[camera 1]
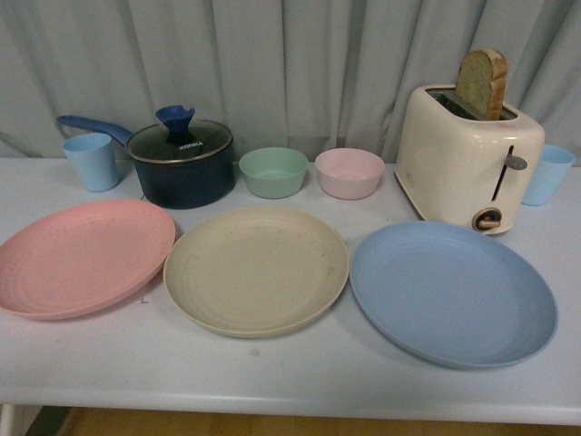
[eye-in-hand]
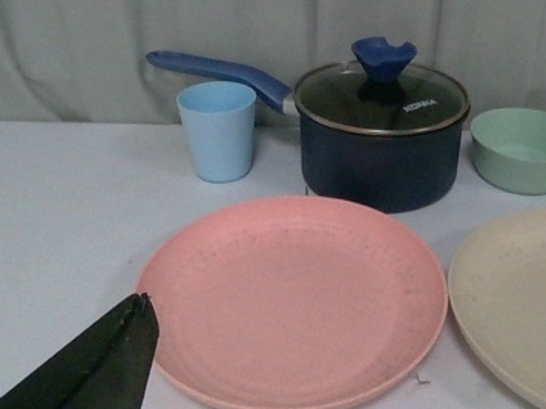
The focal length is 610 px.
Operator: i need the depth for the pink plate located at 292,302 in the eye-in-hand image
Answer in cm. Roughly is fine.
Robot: The camera is 47 centimetres from the pink plate located at 292,302 in the eye-in-hand image.
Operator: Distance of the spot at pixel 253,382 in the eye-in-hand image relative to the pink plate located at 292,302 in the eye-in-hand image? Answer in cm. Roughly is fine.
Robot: It's about 8 centimetres.
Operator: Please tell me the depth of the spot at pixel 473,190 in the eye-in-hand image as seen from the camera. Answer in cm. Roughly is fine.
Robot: Roughly 59 centimetres from the viewpoint.
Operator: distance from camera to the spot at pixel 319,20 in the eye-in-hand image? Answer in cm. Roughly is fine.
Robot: Estimated at 62 centimetres.
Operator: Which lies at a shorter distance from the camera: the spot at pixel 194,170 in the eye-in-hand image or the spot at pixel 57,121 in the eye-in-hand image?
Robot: The nearer one is the spot at pixel 194,170 in the eye-in-hand image.
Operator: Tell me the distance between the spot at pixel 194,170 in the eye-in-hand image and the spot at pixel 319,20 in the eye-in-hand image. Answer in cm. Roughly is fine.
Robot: roughly 20 centimetres
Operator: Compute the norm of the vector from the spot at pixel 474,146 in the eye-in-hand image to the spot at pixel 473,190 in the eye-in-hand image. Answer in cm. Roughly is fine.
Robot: Just about 5 centimetres.
